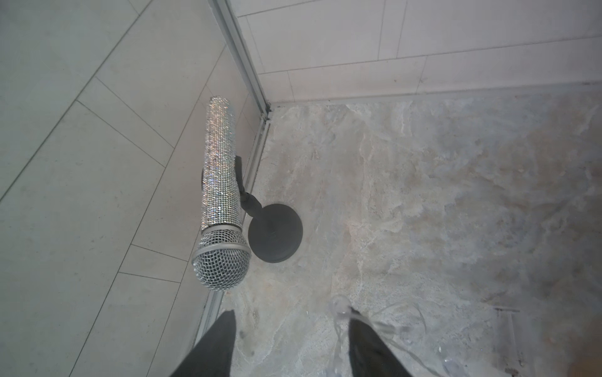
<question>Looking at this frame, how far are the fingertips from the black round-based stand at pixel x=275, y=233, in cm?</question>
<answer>33.3 centimetres</answer>
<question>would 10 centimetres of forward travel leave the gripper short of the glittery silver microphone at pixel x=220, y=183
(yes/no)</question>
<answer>yes</answer>
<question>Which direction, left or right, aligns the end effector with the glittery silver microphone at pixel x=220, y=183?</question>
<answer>left</answer>
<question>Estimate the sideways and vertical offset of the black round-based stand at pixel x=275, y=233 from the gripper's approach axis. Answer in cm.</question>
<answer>left 3.5 centimetres, down 16.4 centimetres</answer>
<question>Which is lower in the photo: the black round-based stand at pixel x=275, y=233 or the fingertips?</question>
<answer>the fingertips</answer>
